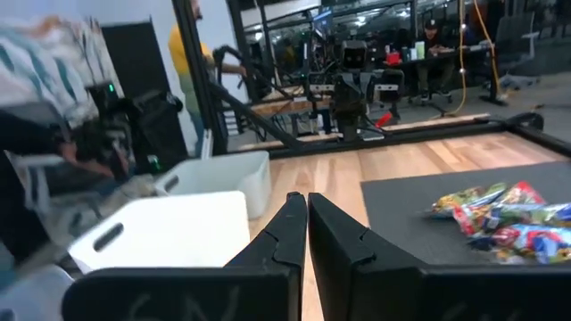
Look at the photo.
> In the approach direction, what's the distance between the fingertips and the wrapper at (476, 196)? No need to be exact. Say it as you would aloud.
Ten inches
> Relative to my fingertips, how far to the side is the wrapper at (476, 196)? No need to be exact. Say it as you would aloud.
Right: ten inches
